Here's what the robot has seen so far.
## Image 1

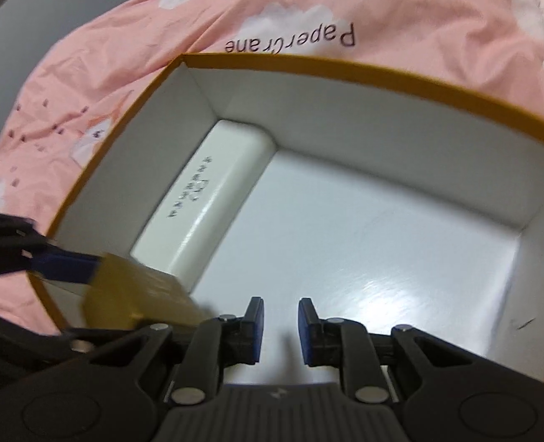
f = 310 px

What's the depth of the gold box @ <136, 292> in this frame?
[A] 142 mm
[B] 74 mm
A
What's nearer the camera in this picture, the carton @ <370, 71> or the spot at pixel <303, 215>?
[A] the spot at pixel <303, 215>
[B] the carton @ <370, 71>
B
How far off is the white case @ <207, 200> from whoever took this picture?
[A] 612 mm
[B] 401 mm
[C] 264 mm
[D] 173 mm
C
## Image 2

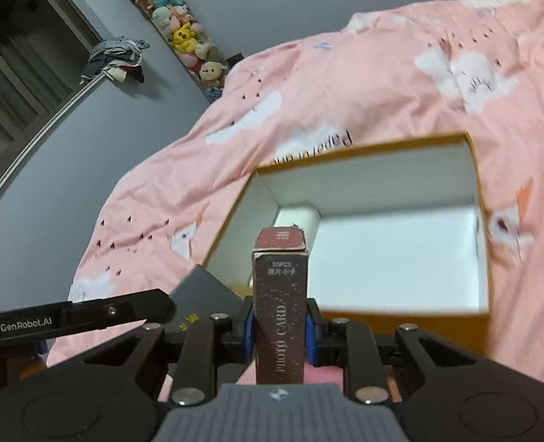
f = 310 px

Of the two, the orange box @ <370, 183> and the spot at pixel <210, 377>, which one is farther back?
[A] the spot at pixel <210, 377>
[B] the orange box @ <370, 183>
B
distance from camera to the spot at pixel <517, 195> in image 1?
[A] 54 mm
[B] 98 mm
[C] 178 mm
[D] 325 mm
C
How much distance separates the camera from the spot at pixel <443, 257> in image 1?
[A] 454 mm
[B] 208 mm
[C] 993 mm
B
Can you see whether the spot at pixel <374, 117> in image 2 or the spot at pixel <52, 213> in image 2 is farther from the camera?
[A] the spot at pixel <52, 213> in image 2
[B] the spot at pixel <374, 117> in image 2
A
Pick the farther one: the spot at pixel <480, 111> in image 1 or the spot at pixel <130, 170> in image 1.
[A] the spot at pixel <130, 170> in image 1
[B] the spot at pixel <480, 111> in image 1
A
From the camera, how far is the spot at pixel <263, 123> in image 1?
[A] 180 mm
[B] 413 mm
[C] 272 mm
C
